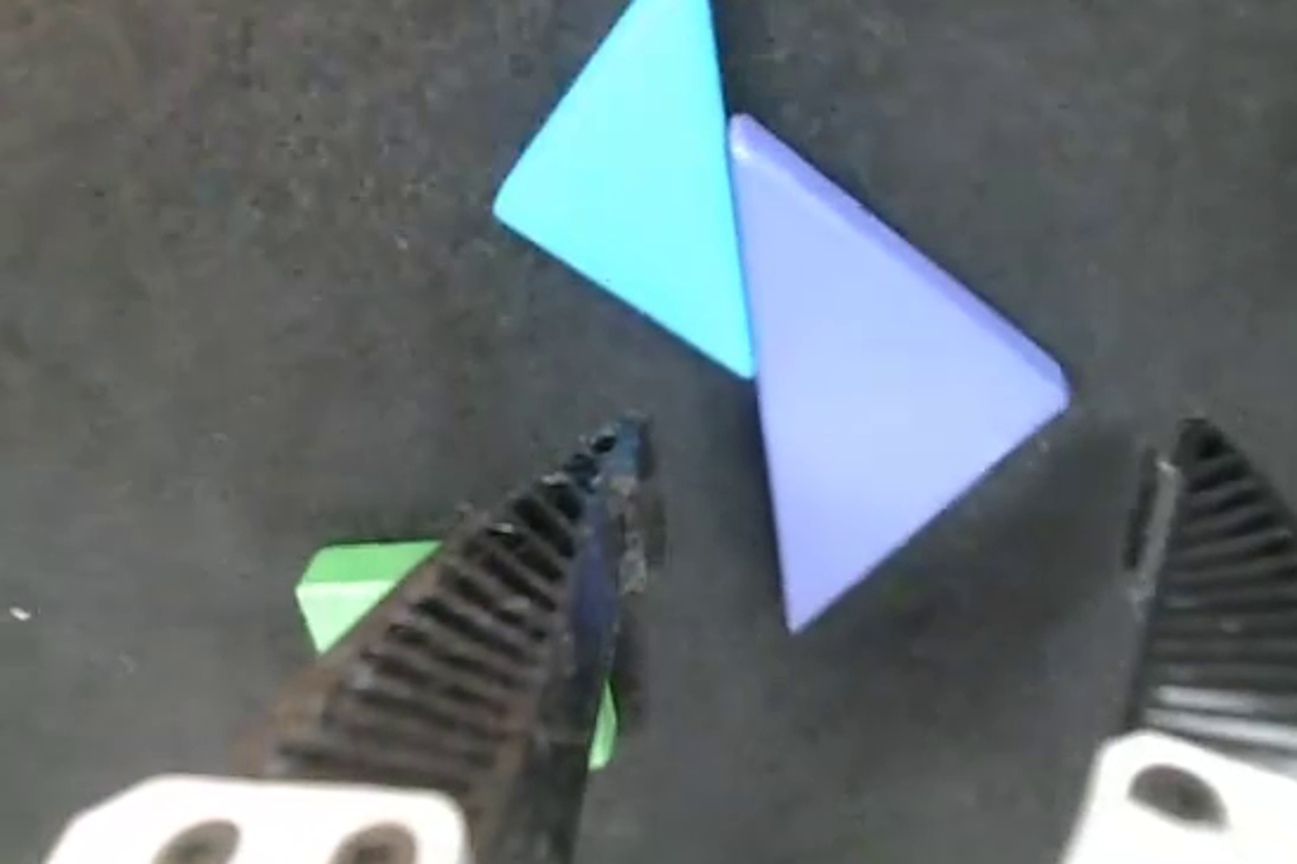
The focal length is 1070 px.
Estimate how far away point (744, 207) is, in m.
0.115
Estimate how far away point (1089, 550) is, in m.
0.145
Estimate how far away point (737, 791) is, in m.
0.168
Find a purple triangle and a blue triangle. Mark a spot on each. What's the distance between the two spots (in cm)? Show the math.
Purple triangle: at (869, 358), depth ~ 12.4 cm
Blue triangle: at (630, 176), depth ~ 11.3 cm
Gap in the image plane ~ 3.3 cm
Depth gap = 12.4 - 11.3 = 1.1 cm
Straight-line distance = sqrt(gap in the image plane**2 + depth gap**2) = sqrt(3.3**2 + 1.1**2) = 3.5 cm
